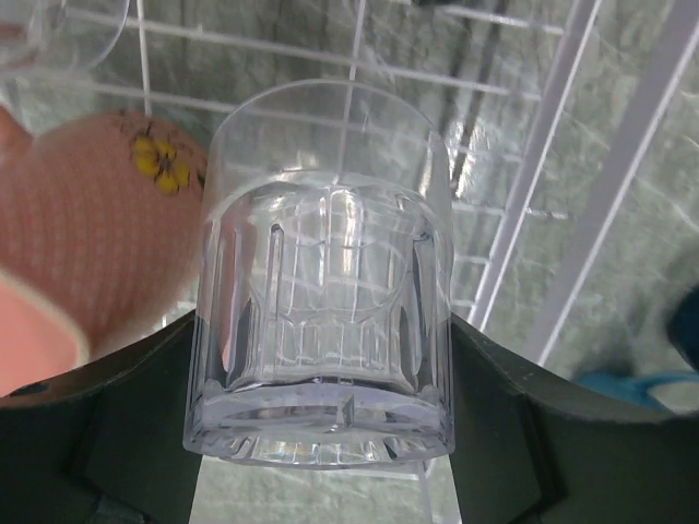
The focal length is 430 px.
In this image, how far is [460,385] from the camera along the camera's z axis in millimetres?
113

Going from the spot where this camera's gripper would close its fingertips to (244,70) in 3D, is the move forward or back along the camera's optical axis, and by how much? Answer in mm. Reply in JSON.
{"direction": "forward", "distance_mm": 66}

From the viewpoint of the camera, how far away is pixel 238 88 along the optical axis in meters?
0.219

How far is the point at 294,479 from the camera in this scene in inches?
14.81

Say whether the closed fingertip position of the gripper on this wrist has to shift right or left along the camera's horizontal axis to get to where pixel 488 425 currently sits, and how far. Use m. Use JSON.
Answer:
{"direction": "right", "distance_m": 0.036}

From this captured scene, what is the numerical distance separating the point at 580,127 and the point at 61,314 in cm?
25.3

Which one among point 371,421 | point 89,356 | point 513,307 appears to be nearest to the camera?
point 371,421

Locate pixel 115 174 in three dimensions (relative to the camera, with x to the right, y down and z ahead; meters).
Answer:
(-0.079, -0.031, 0.145)

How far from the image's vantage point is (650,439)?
4.5 cm

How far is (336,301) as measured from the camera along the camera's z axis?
104 mm

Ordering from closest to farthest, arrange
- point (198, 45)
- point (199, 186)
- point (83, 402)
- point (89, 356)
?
point (83, 402), point (89, 356), point (199, 186), point (198, 45)

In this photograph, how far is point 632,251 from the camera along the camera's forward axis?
27.1 centimetres

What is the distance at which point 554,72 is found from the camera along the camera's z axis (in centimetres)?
21.8

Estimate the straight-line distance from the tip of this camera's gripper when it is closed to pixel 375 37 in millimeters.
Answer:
144

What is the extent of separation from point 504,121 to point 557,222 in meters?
0.074

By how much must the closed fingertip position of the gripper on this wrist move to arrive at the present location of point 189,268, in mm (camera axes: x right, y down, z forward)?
(-55, -16, 15)

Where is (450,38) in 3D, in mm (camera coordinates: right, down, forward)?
(51, -112, 210)

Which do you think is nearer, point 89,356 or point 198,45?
point 89,356

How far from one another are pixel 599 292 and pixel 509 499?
24.9 cm

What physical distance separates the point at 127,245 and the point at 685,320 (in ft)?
1.136

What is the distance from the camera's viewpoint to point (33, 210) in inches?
4.59

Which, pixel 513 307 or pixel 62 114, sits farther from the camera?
pixel 513 307

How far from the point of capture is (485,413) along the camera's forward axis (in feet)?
0.306

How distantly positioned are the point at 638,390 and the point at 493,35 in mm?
248

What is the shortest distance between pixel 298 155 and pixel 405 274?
4.2 cm

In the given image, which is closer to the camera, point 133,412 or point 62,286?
point 133,412

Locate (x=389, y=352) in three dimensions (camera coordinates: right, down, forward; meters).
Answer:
(0.010, 0.021, 0.104)
